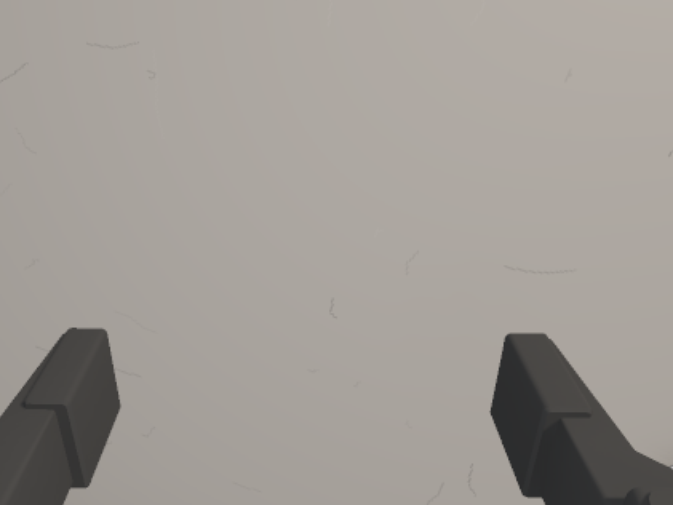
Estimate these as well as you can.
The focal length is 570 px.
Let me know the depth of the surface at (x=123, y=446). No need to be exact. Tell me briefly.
Roughly 148 mm from the viewpoint.
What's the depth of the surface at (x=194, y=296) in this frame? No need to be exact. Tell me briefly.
Somewhere near 140 mm.
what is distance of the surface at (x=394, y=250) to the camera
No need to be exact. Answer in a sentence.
The camera is 136 mm from the surface at (x=394, y=250).
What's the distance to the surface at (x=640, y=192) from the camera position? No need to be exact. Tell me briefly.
Approximately 131 mm.
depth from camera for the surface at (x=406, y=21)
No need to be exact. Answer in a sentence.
That's 125 mm.
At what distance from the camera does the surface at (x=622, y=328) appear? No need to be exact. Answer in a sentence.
The camera is 138 mm from the surface at (x=622, y=328).
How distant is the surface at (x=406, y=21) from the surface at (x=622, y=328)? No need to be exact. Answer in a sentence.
I'd say 85 mm.
